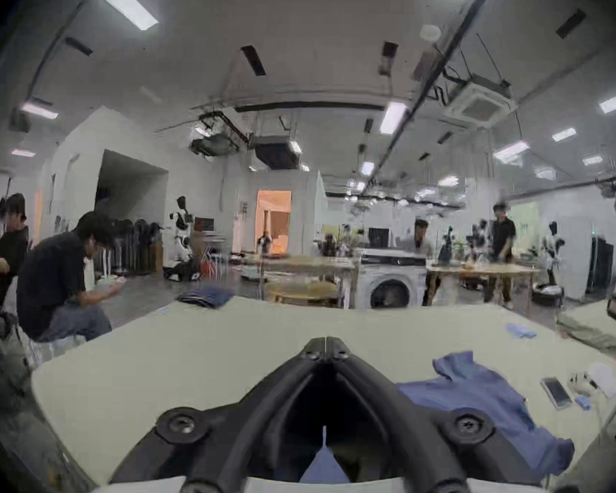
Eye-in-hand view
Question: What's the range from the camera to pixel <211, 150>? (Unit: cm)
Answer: 538.0 centimeters.

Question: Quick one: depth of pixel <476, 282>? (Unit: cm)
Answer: 336.0 centimeters.

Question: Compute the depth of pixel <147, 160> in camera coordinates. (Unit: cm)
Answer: 340.9 centimeters.

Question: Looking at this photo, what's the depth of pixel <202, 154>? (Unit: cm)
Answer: 554.6 centimeters.

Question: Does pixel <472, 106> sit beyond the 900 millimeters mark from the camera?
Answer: Yes.

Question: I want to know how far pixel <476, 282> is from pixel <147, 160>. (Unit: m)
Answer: 7.512 meters.

